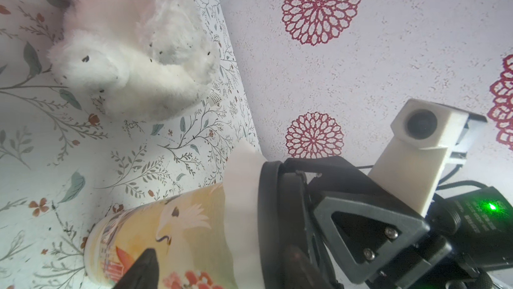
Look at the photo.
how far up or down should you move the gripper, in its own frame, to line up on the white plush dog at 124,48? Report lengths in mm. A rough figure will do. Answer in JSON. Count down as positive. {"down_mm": -71}
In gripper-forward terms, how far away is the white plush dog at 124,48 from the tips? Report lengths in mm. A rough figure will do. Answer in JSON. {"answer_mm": 131}
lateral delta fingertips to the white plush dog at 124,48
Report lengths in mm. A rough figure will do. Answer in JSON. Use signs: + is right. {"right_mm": -86}
